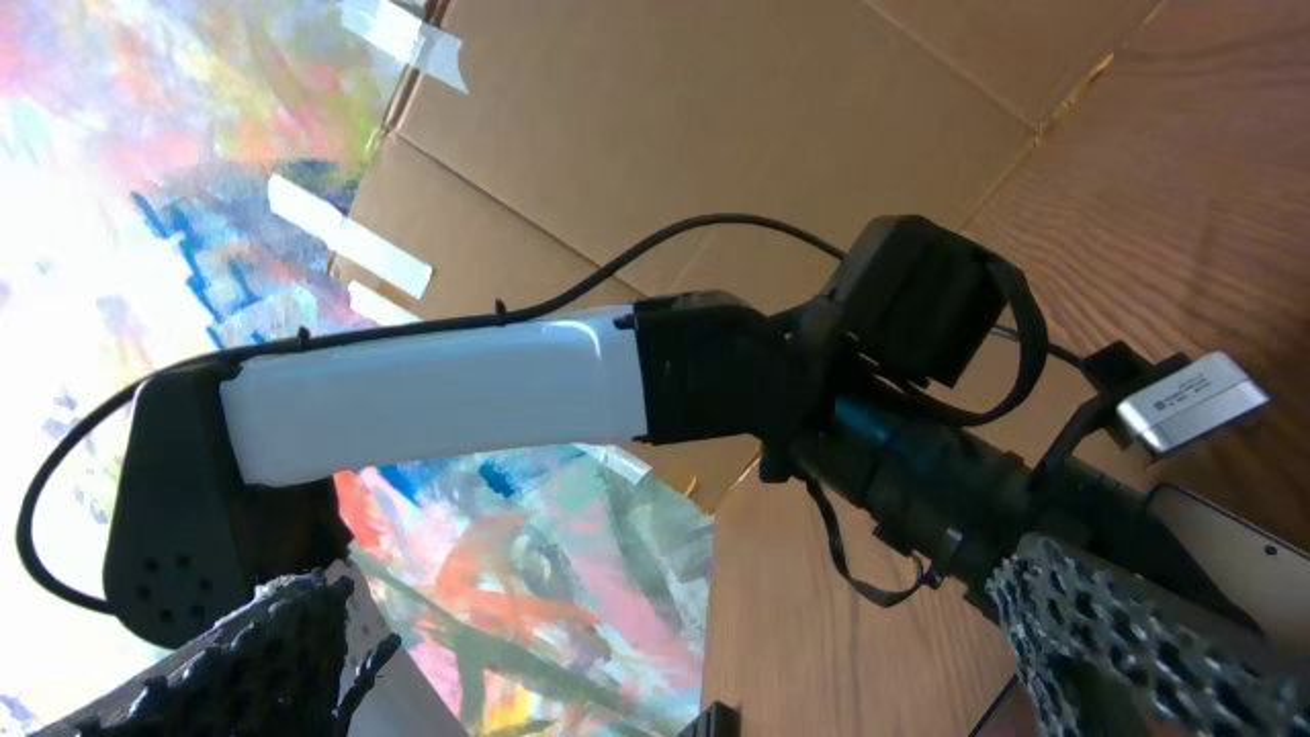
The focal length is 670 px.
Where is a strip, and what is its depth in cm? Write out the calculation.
Position in the image: (297, 205)
Endpoints: (269, 188), (427, 286)
Apparent size = √((427 - 269)² + (286 - 188)²) = 186 px
Real size ≈ 23.7 cm
Depth = focal length × real size / apparent size = 670 × 23.7 / 186 = 85.4 cm
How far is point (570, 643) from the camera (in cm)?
108.9
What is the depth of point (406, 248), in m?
0.849
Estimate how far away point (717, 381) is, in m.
0.273
